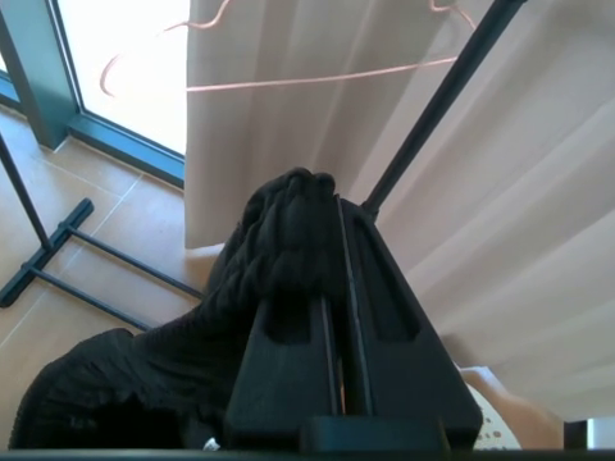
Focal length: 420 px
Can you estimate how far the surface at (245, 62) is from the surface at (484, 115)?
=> ~0.44 meters
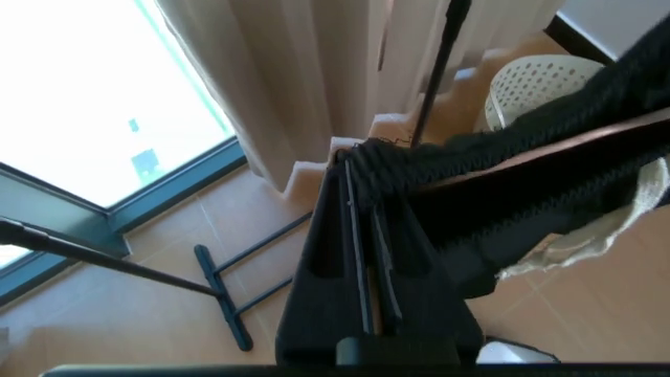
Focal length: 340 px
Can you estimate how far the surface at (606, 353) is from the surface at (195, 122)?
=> ~1.47 meters
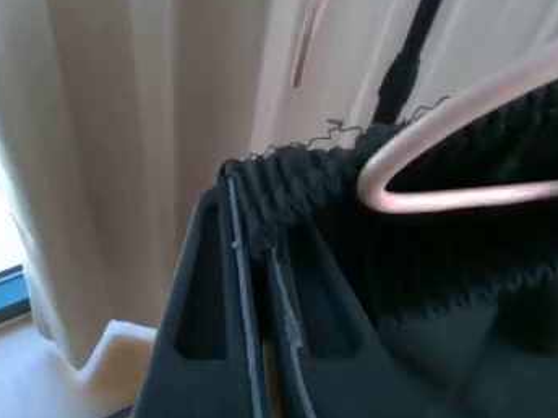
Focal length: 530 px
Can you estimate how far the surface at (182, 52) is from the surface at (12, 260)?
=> ~0.70 meters
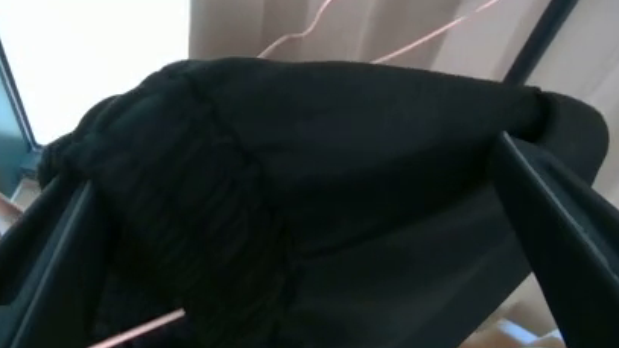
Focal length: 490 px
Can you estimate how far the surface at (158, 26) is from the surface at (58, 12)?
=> ~0.23 meters
